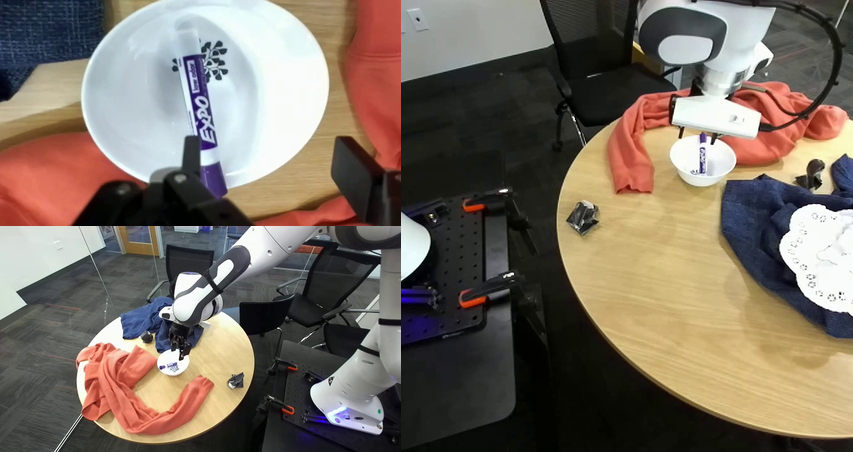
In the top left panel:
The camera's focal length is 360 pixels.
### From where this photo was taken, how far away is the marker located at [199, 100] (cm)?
Approximately 24.0 cm.

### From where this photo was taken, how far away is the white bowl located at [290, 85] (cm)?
Approximately 24.1 cm.

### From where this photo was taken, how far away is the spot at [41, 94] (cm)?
Approximately 27.8 cm.

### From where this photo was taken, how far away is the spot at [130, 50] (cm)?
Approximately 23.8 cm.

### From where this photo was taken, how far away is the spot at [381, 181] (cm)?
Approximately 12.4 cm.

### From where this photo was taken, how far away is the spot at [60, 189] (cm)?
Approximately 28.2 cm.

